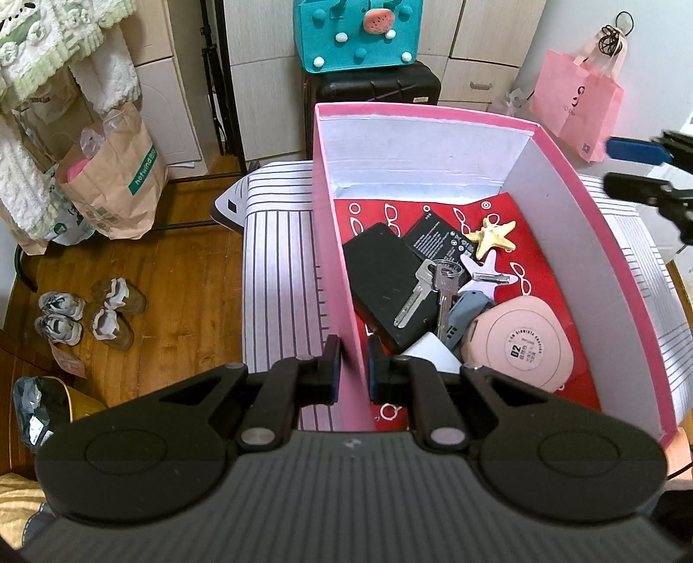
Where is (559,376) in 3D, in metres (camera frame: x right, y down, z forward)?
(0.141, 0.073, 0.175)

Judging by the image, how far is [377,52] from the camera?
675 millimetres

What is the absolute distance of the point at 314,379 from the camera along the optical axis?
0.318 feet

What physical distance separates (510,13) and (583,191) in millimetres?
1024

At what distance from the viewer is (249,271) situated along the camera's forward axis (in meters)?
0.266

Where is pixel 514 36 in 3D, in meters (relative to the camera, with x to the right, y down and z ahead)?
(0.591, -0.830, 0.824)

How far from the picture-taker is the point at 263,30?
2.197 feet

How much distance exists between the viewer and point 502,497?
1.61 inches

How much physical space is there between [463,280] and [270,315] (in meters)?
0.159

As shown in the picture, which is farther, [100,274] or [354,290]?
[100,274]

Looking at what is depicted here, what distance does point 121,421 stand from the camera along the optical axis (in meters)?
0.054

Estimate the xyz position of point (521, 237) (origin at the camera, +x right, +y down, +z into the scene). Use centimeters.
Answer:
(16.5, -3.0, 28.0)

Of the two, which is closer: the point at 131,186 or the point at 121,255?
the point at 131,186

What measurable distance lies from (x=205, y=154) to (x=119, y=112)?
468 mm

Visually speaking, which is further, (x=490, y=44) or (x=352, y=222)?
(x=490, y=44)

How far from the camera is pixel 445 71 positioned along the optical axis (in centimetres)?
94.5

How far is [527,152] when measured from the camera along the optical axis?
265 millimetres

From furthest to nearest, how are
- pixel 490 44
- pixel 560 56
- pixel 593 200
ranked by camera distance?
pixel 490 44 → pixel 560 56 → pixel 593 200

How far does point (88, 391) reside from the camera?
74.2 centimetres

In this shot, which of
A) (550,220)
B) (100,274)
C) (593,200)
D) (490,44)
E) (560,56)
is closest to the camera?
(593,200)

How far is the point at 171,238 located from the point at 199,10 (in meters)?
0.836

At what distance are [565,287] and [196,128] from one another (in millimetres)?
1193

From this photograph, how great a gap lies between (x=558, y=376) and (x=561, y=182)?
0.163m
